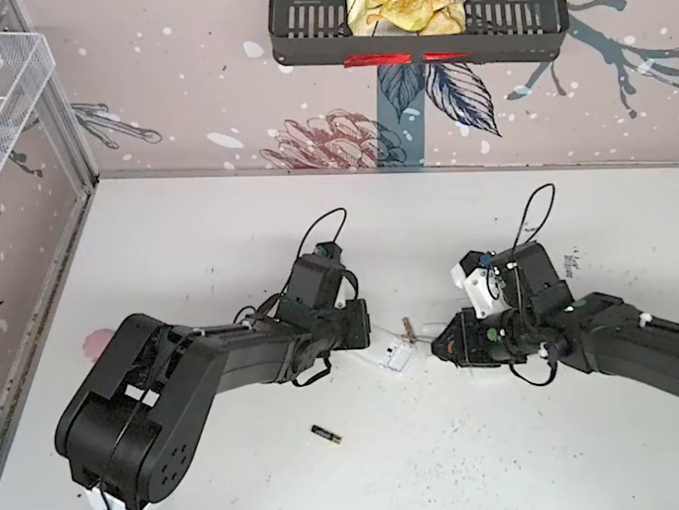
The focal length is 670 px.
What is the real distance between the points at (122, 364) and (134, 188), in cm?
77.9
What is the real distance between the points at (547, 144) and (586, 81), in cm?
14.0
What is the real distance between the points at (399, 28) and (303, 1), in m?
0.164
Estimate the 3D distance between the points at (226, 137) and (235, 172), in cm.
7.7
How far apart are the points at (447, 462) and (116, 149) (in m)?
0.811
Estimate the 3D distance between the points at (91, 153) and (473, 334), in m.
0.821
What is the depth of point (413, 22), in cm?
88.6
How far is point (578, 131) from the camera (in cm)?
122.3
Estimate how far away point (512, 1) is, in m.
0.966
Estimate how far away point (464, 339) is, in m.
0.817
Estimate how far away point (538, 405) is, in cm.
93.9
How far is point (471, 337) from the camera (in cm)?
82.7
